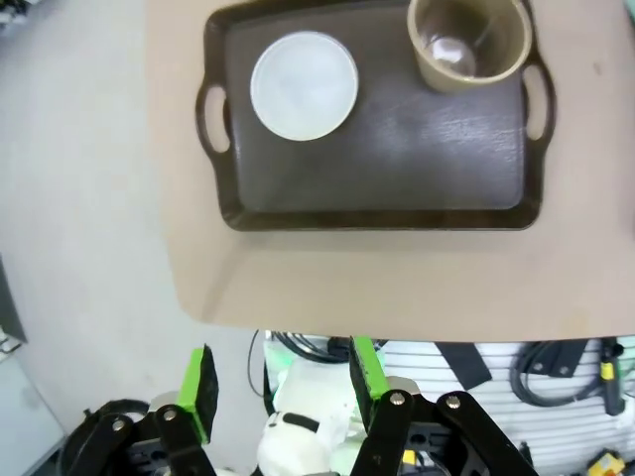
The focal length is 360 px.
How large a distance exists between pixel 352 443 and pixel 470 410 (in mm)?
694

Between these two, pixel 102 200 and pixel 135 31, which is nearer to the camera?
pixel 135 31

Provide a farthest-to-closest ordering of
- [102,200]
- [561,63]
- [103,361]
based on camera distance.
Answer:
[103,361] → [102,200] → [561,63]

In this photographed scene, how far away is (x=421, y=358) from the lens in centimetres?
62.6

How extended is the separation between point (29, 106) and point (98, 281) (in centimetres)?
126.3

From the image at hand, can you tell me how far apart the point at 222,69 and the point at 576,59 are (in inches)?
17.35

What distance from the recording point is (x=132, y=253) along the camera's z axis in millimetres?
1726

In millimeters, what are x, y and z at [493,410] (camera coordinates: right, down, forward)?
(376, 336, 617)

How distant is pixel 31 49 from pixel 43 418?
354.3 centimetres

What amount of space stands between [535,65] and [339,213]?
29.8cm

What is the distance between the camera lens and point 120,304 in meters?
1.89

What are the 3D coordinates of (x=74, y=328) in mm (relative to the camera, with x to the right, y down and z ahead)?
(-1686, 597, 2159)

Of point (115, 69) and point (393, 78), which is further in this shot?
point (115, 69)

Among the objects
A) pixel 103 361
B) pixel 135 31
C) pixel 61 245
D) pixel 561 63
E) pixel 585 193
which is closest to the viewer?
pixel 561 63

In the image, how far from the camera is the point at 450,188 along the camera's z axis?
15.31 inches

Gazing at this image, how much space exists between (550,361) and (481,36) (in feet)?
1.85

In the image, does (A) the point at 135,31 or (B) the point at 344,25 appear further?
(A) the point at 135,31

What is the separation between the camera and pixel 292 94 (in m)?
0.40

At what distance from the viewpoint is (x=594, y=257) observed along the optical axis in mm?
357

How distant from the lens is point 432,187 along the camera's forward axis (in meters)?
0.40

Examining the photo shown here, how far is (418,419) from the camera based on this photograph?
95 millimetres

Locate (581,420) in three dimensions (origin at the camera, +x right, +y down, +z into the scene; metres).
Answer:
(0.604, 0.389, 0.564)

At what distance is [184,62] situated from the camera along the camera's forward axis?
17.12 inches
